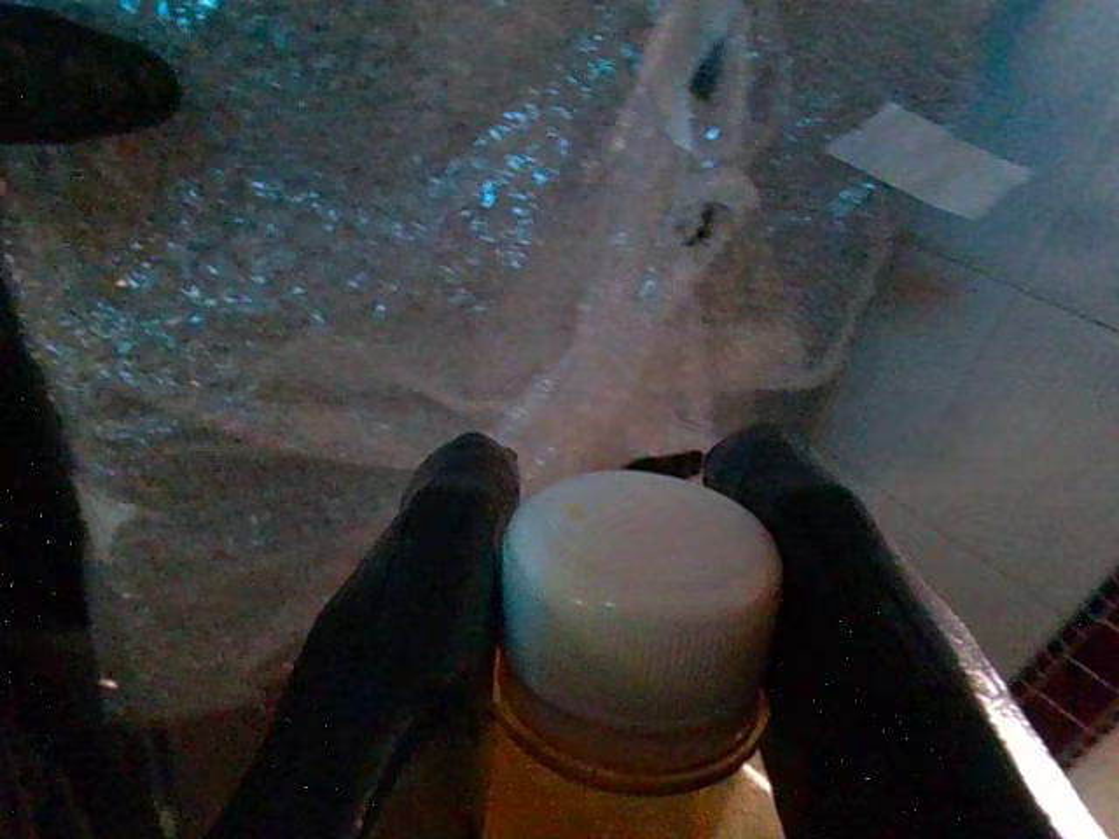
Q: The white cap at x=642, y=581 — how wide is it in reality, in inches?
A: About 1.0 in across.
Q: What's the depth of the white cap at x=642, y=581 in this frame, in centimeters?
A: About 6.4 cm.
